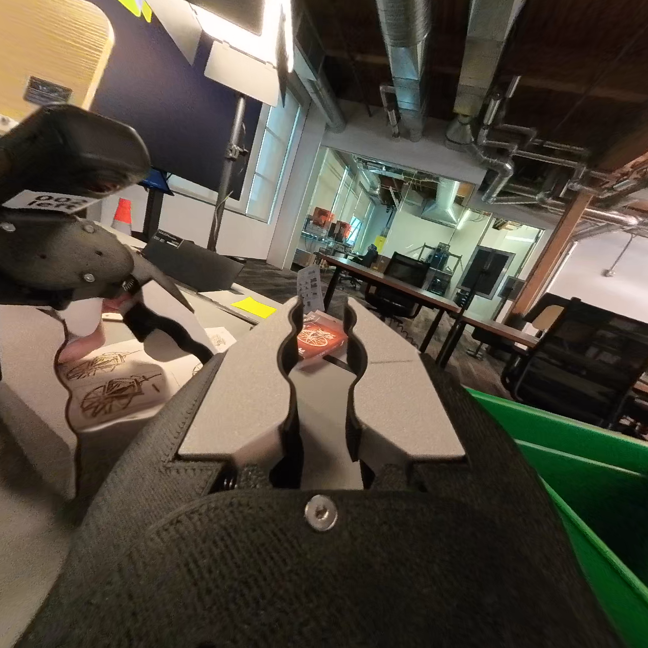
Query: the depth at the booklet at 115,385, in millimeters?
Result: 205 mm.
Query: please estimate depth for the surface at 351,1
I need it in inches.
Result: 113.9 in.
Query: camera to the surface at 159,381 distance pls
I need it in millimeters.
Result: 227 mm.
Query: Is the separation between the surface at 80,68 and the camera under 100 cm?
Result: Yes.
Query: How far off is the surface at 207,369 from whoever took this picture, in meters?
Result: 0.089 m.
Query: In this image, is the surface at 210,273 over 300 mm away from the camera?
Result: Yes.
